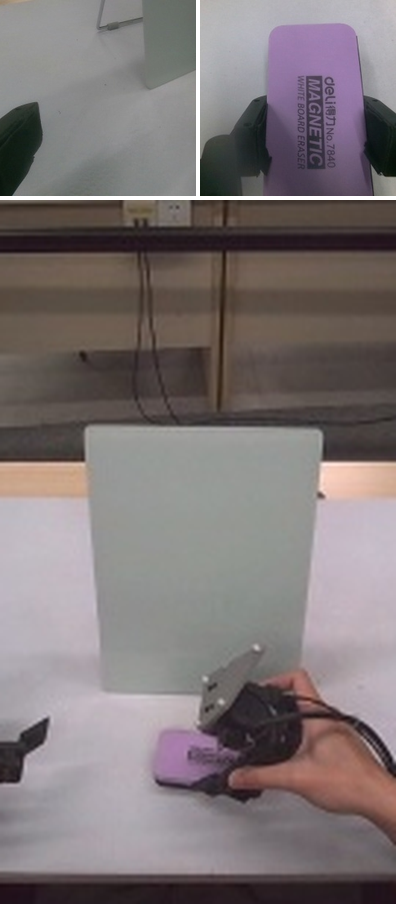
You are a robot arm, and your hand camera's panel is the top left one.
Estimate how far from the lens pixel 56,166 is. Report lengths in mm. 140 mm
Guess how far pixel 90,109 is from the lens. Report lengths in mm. 178 mm
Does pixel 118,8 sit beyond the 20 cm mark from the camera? yes
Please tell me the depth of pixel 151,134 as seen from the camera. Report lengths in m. 0.159 m
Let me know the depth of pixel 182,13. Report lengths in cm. 17.7 cm
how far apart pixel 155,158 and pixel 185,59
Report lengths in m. 0.128 m
